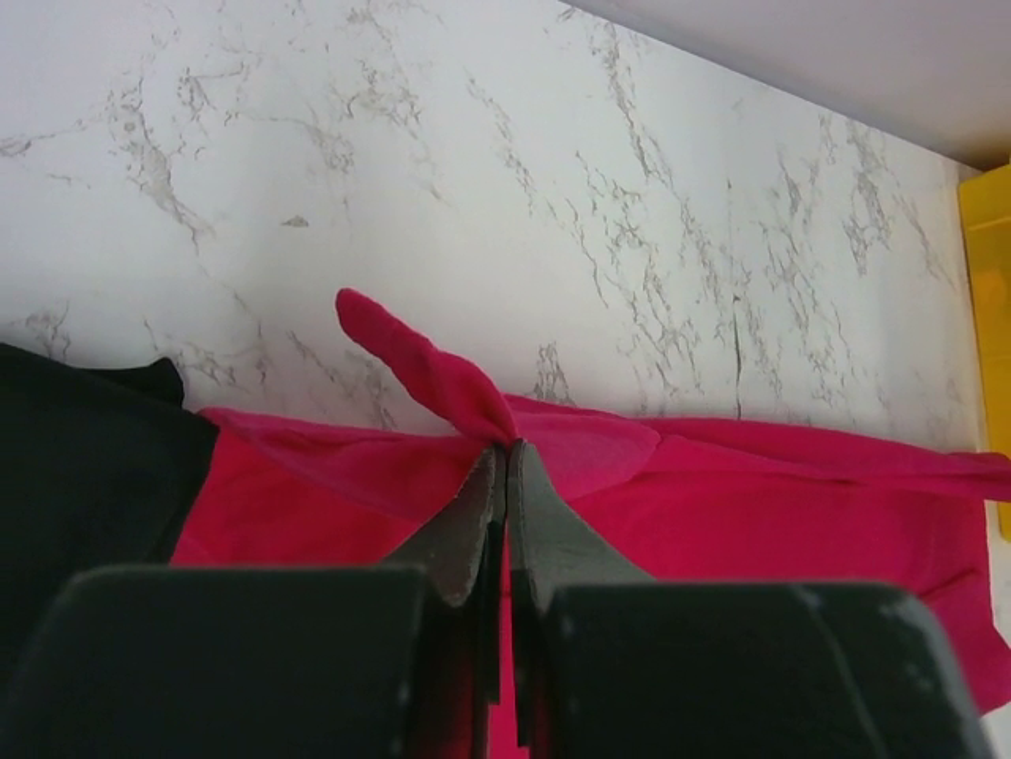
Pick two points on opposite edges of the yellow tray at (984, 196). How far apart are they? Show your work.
Real span ≈ 21.4 cm
Edges: (984, 174), (984, 404)
Span in the image = 404 − 174 = 230 px
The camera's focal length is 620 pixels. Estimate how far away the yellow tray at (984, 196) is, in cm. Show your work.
Depth = focal length × real span ÷ span in the image = 620 × 21.4 ÷ 230 = 57.7 cm
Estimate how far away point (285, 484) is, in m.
0.277
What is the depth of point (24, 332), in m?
0.245
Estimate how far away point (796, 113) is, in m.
0.489
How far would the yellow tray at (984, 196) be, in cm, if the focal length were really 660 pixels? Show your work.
Depth = focal length × real span ÷ span in the image = 660 × 21.4 ÷ 230 = 61.4 cm
